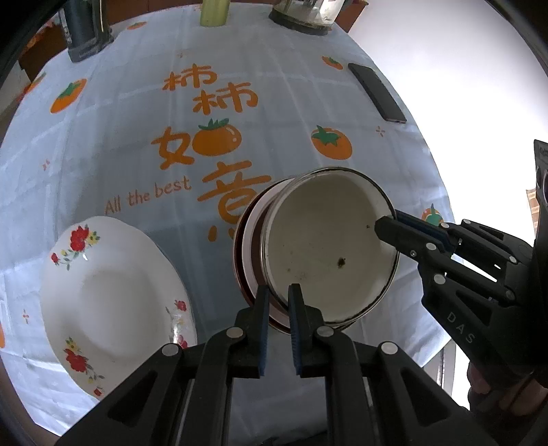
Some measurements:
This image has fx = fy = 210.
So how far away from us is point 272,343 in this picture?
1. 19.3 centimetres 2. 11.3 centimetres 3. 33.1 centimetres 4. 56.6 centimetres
1. 19.3 centimetres

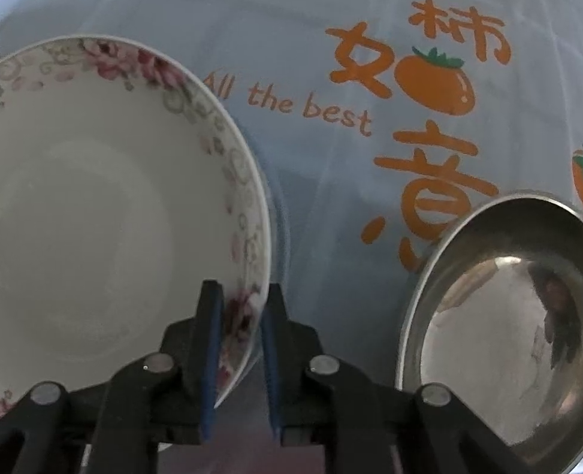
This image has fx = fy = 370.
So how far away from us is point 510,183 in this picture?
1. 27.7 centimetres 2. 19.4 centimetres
2. 19.4 centimetres

